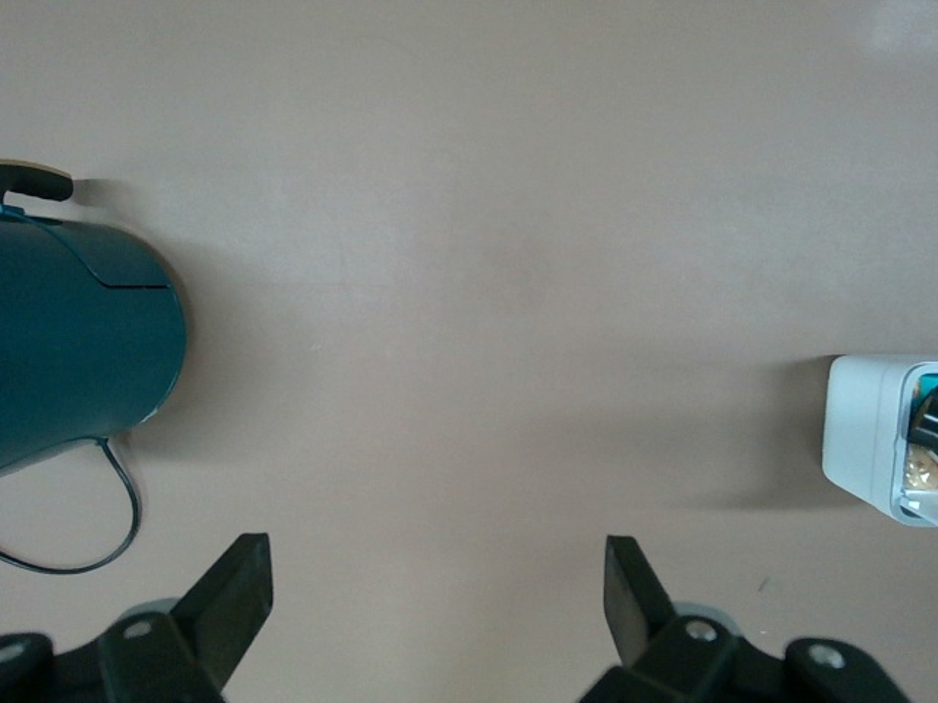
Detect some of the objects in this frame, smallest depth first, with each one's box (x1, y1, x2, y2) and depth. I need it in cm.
1. teal trash can: [0, 161, 186, 475]; 46.4 cm
2. white plastic container: [822, 356, 938, 527]; 53.1 cm

